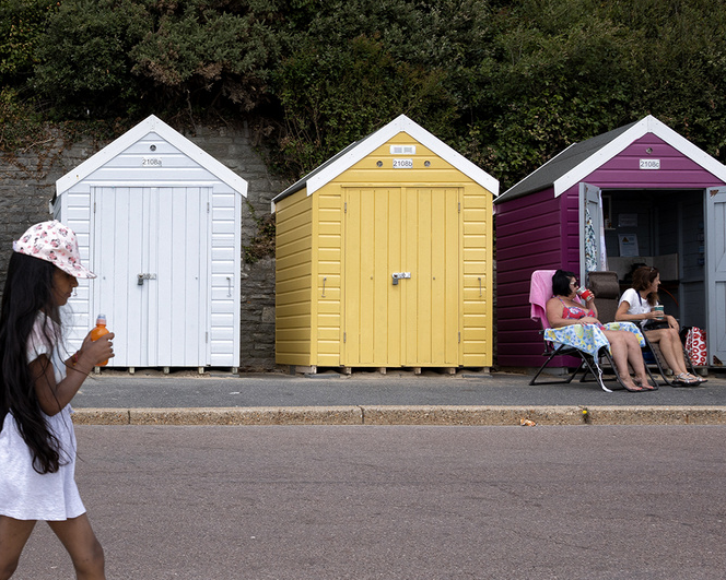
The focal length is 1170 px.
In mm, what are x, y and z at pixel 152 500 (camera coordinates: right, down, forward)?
(-1310, 1314, 7174)

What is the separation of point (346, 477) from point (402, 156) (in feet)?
24.6

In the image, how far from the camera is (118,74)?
20086mm

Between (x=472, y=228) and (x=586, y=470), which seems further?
(x=472, y=228)

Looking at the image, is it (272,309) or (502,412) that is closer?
(502,412)

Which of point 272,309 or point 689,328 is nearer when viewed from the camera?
point 689,328

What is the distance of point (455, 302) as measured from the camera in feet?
48.7

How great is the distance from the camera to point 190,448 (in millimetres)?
9279

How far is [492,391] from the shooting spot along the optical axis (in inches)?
510

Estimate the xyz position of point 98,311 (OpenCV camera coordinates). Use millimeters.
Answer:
(-3355, 277, 14688)

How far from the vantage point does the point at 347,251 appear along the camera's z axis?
1474 cm

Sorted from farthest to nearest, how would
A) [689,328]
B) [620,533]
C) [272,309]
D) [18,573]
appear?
[272,309] → [689,328] → [620,533] → [18,573]

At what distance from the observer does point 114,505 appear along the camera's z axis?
699 centimetres

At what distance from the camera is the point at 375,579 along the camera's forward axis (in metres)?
5.50

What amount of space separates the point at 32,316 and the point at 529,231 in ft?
42.8

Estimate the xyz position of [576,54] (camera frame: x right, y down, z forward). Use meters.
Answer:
(3.60, -3.99, 20.27)

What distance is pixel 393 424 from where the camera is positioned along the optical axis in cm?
1102

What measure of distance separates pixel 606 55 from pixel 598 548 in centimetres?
1558

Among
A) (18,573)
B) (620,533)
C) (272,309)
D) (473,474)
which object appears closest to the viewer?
(18,573)

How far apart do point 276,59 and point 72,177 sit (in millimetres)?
6650

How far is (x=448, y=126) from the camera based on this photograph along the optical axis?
20624 millimetres

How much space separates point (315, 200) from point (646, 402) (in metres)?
4.97

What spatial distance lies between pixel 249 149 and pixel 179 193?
19.4ft
